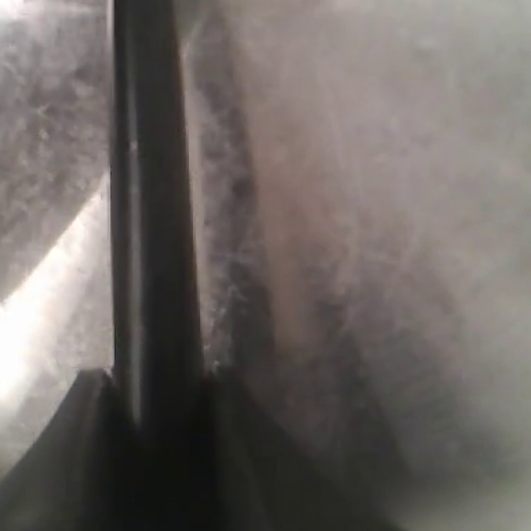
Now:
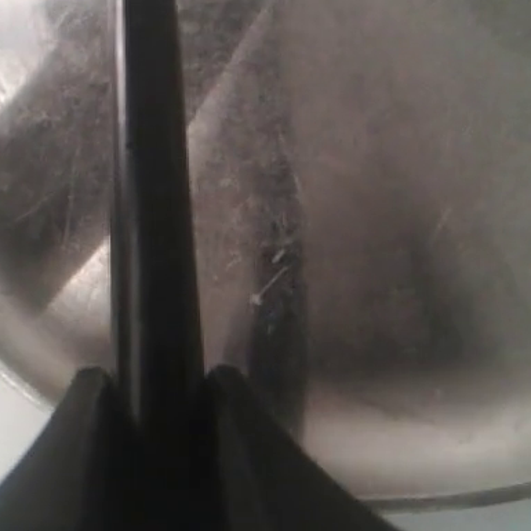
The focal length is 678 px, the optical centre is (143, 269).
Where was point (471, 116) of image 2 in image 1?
[386, 205]
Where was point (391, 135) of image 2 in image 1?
[300, 222]
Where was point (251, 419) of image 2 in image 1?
on the gripper
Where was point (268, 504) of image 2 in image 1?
on the gripper
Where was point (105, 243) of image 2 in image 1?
out of view
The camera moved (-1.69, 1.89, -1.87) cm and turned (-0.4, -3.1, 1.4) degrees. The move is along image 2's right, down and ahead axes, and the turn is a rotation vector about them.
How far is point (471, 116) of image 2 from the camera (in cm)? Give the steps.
Match in image 1: (386, 205)
Lens distortion: small
With the camera's turn undone = (386, 205) rotated by (0.4, 3.1, -1.4) degrees = (427, 192)
Shift in y = 192 − 116 = 76 px
Pixels from centre = 192 − 269 = -77 px
Depth = (focal length × move down − pixels from centre × move ahead) / shift = (678 × 1.89 − (-77) × (-1.87)) / 76 = (1281.42 − 143.99) / 76 = 1137.43 / 76 = 15.0 cm
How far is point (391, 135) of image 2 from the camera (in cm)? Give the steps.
Match in image 1: (300, 222)
Lens distortion: small
With the camera's turn undone = (300, 222) rotated by (0.4, 3.1, -1.4) degrees = (338, 212)
Shift in y = 212 − 135 = 77 px
Pixels from centre = 212 − 269 = -57 px
Depth = (focal length × move down − pixels from centre × move ahead) / shift = (678 × 1.89 − (-57) × (-1.87)) / 77 = (1281.42 − 106.59) / 77 = 1174.83 / 77 = 15.3 cm
